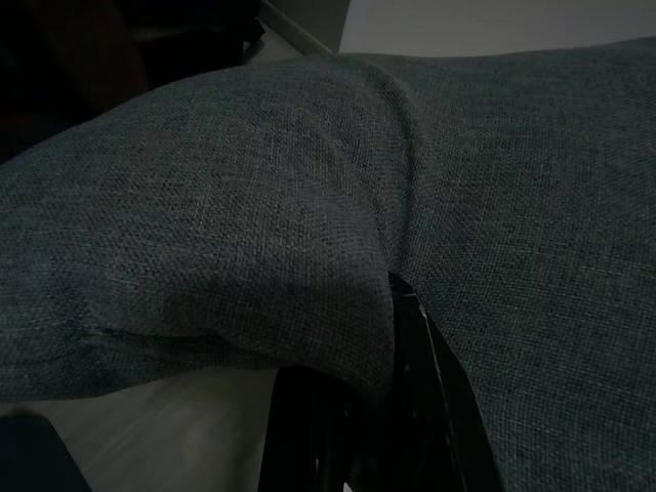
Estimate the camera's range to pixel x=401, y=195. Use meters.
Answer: That's 0.109m.
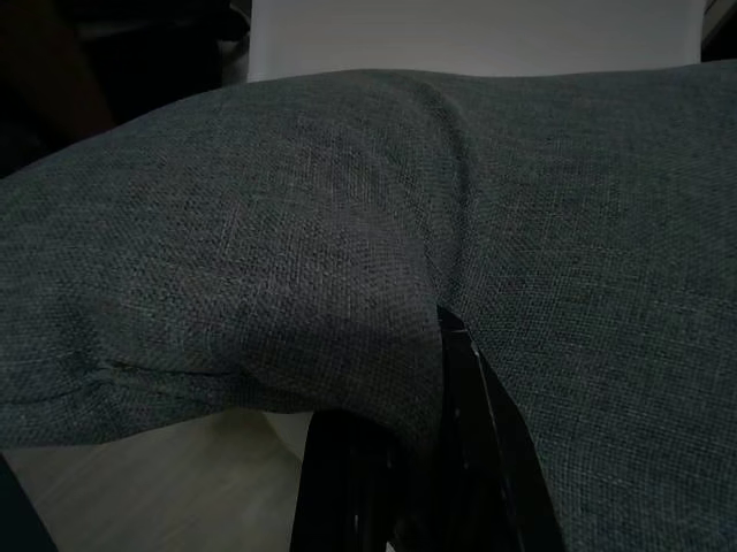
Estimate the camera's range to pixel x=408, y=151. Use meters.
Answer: That's 0.117m.
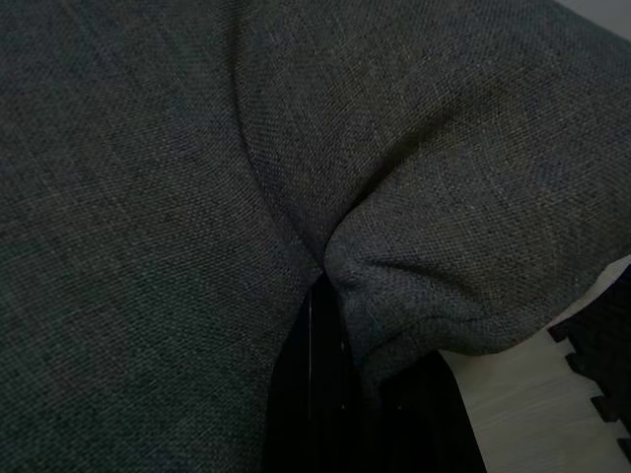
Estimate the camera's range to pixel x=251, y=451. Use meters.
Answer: That's 0.077m.
